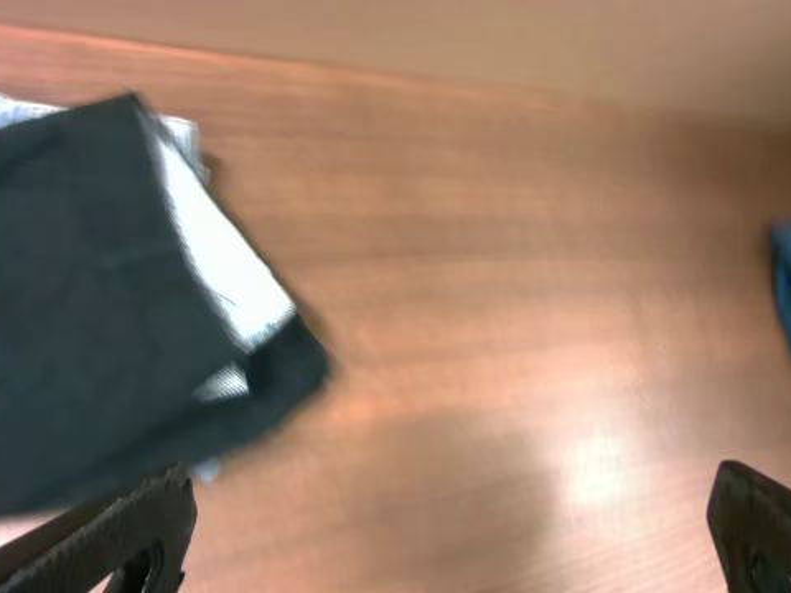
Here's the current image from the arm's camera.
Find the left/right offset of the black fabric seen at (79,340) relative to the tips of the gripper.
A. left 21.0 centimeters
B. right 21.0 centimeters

A. left 21.0 centimeters

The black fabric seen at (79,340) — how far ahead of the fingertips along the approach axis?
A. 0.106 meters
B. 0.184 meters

B. 0.184 meters

